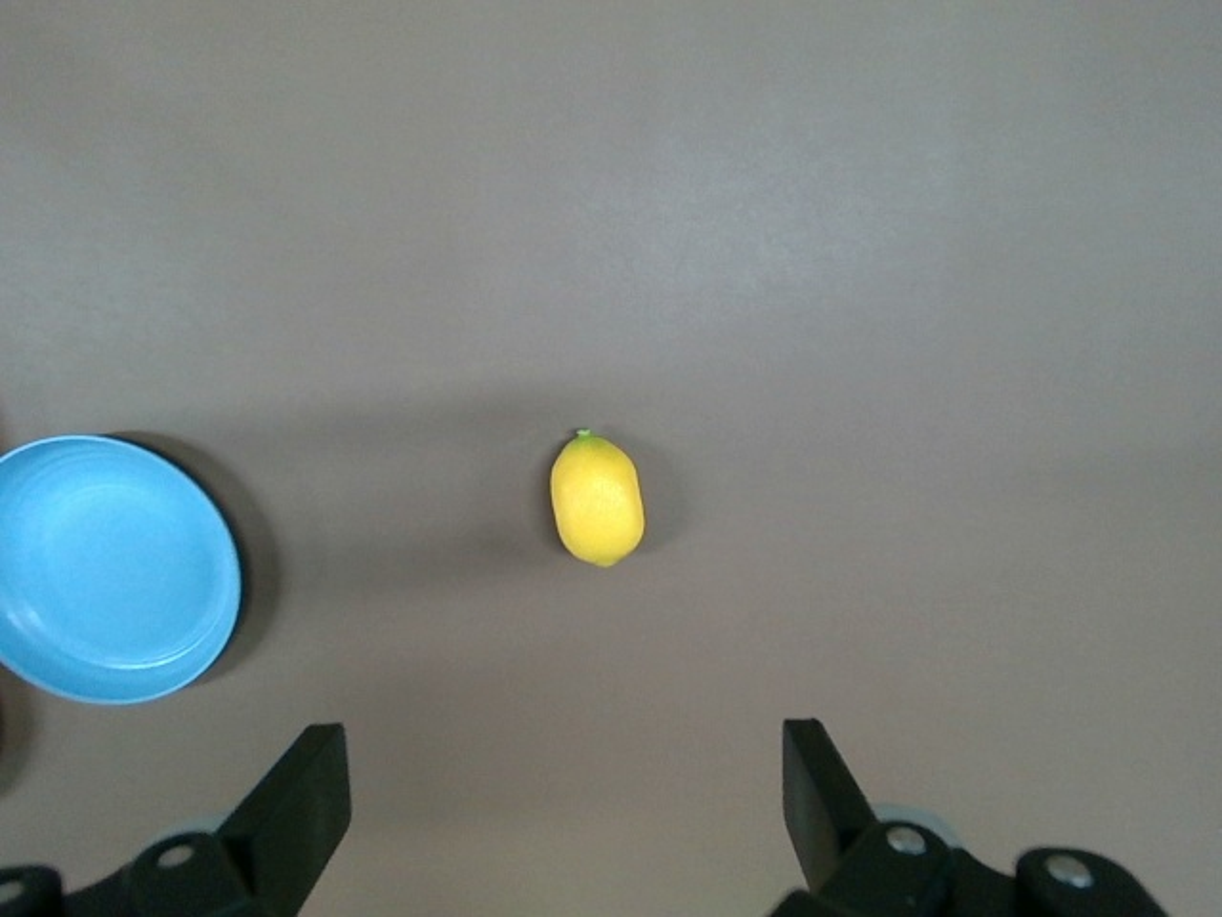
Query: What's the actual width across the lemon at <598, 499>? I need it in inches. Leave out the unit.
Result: 2.4
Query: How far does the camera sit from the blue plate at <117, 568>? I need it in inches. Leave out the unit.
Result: 21.2
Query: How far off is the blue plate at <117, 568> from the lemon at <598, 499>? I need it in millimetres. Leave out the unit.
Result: 367
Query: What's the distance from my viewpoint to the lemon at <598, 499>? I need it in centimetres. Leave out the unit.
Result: 47.0
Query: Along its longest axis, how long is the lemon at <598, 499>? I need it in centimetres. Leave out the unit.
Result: 9.2
